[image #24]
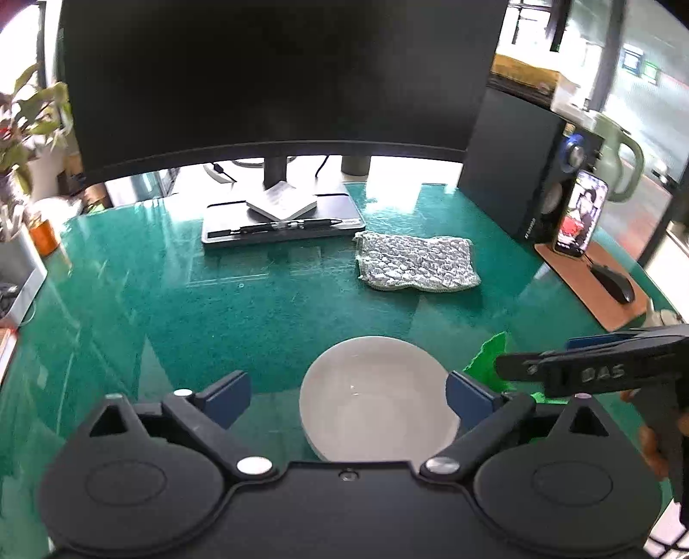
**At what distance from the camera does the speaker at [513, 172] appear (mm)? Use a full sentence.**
The distance between the lens and the speaker at [513, 172] is 458 millimetres.

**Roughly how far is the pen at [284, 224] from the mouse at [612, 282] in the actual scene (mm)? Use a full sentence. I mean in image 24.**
Going straight from the pen at [284, 224] to the mouse at [612, 282] covers 541 millimetres.

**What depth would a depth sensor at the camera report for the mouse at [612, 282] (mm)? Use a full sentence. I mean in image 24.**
The mouse at [612, 282] appears at a camera distance of 415 millimetres.

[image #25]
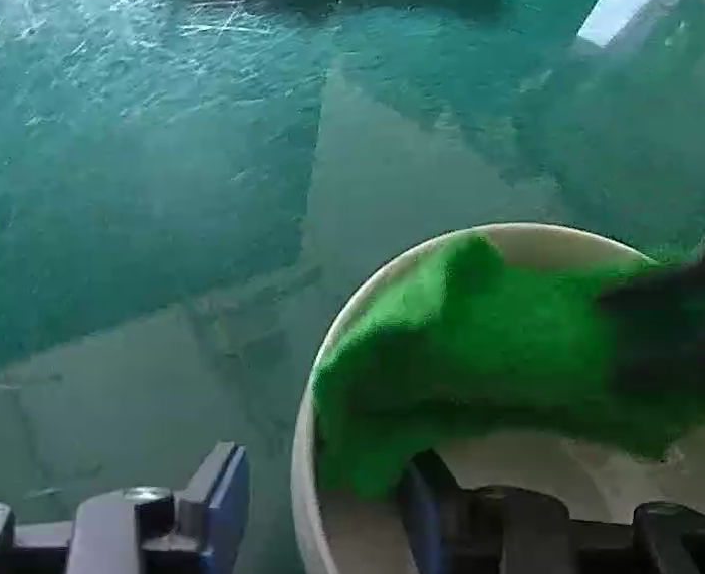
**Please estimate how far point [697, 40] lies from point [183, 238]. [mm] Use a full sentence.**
Point [697, 40] and point [183, 238] are 302 millimetres apart.

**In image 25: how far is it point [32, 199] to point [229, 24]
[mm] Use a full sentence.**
The segment joining point [32, 199] and point [229, 24] has a length of 112 millimetres.

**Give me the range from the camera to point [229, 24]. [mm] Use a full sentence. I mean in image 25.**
Looking through the camera, point [229, 24] is about 276 millimetres away.

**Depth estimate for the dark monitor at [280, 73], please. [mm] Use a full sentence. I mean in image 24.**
The picture puts the dark monitor at [280, 73] at a depth of 285 millimetres.

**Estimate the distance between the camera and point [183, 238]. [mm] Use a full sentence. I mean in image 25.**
Point [183, 238] lies at roughly 212 millimetres from the camera.

